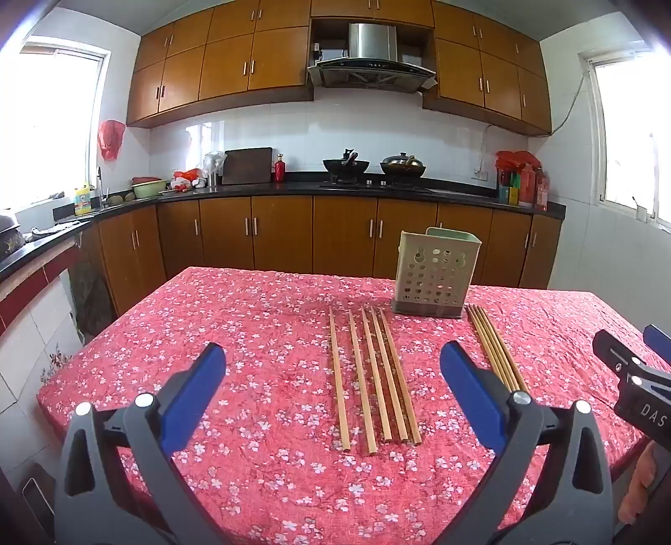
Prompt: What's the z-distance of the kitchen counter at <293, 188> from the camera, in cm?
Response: 144.2 centimeters

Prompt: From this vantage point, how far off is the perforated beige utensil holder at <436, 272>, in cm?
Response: 38.2 centimeters

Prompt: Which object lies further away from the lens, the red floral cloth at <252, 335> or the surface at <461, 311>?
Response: the surface at <461, 311>

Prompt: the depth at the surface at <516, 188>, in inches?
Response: 63.1 inches

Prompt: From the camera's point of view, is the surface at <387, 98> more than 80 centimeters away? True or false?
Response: true

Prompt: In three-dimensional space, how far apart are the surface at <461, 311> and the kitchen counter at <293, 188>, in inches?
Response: 49.4 inches

